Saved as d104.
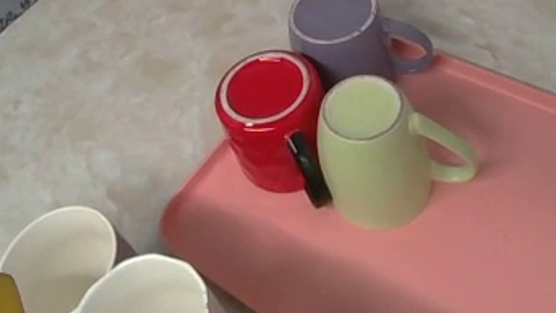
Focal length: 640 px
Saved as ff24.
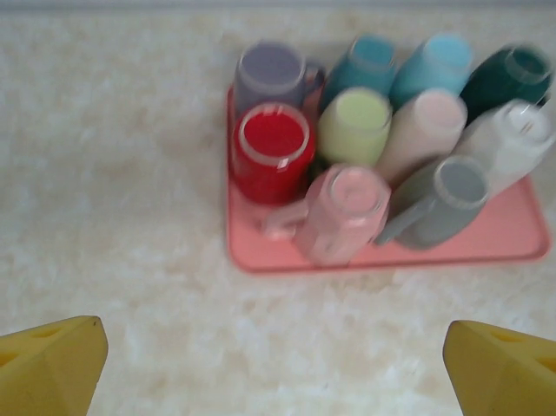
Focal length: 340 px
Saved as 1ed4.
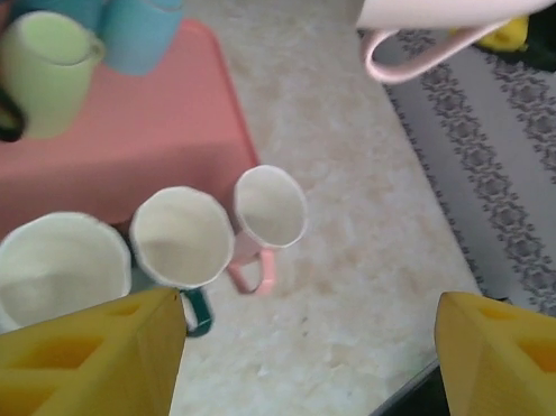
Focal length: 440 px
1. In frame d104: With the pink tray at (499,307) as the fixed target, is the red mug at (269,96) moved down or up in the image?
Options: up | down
down
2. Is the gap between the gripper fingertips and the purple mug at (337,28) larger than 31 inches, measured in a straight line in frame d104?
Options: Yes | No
No
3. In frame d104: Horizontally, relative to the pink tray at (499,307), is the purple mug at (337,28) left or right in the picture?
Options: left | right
left
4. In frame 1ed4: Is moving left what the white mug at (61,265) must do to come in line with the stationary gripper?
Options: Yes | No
No
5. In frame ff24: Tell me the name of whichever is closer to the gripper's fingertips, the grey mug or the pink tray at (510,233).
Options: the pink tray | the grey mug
the grey mug
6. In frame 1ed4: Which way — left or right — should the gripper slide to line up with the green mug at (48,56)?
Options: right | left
left
